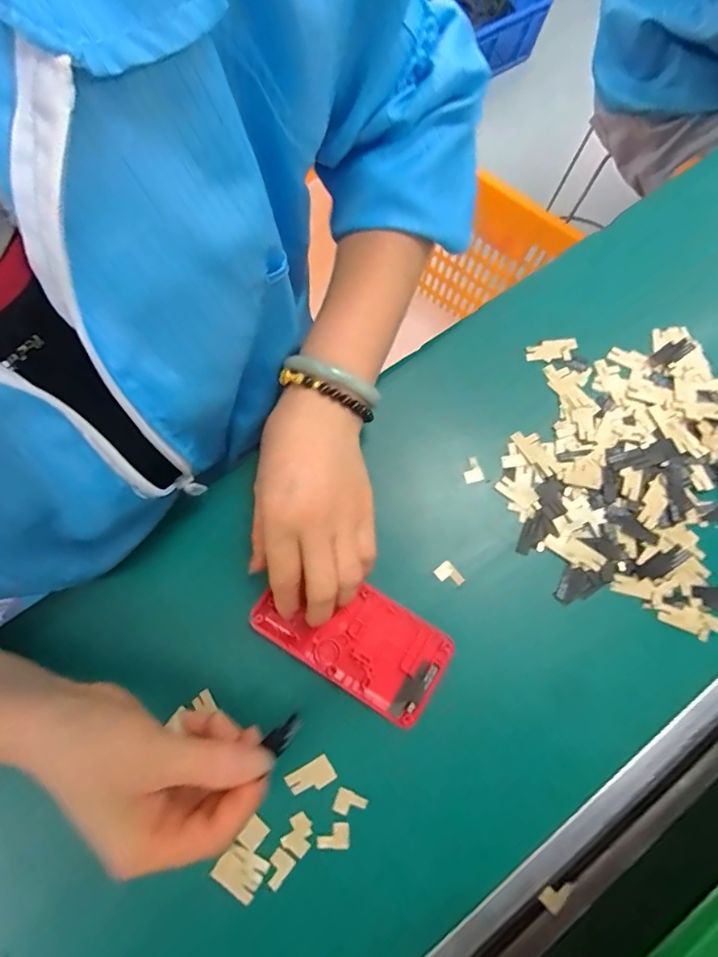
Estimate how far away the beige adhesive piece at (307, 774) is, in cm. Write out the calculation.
Opposite edges: (290, 790), (332, 765)
Physical span ≈ 3.0 cm
Span in the image = √((332 − 290)² + (790 − 765)²) = 49 px
Focal length ≈ 490 px
Depth = focal length × physical span / span in the image = 490 × 3.0 / 49 = 30.0 cm
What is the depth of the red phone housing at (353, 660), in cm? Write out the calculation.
Opposite edges: (264, 592), (428, 702)
Physical span ≈ 12.7 cm
Span in the image = √((428 − 264)² + (702 − 592)²) = 197 px
Depth = focal length × physical span / span in the image = 490 × 12.7 / 197 = 31.6 cm
